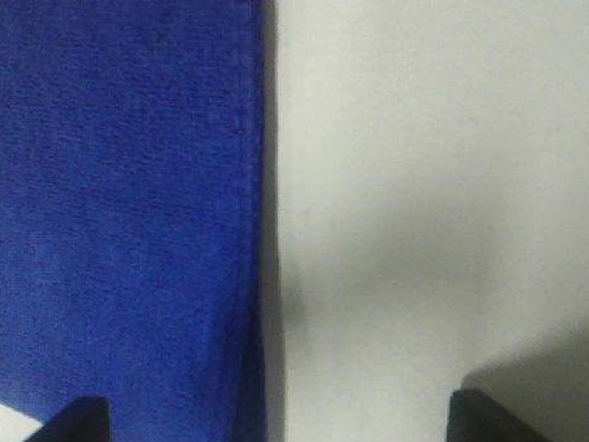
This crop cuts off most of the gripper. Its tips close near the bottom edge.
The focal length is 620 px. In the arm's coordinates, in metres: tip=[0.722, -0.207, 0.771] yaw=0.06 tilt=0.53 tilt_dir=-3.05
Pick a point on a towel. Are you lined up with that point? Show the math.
Towel: pixel (69, 146)
Spot straight below the gripper: (321, 389)
Offset right in the image ≈ -0.067 m
Offset up in the image ≈ 0.047 m
Image right, in the arm's axes = (cos(yaw), sin(yaw)) = (cos(0.06), sin(0.06)) = (0.998, 0.060)
Image up, in the arm's axes = (-sin(yaw), cos(yaw)) = (-0.060, 0.998)
Move = offset right × image right + offset up × image up = -0.067 × (0.998, 0.060) + 0.047 × (-0.060, 0.998) = (-0.070, 0.043) m
Goal = tip + move = (0.722, -0.207) + (-0.070, 0.043) = (0.652, -0.164) m
Length of the move = √((-0.070)² + 0.043²) = 0.082 m
Lined up (within 0.02 m)? 0.082 ≥ 0.02, so no
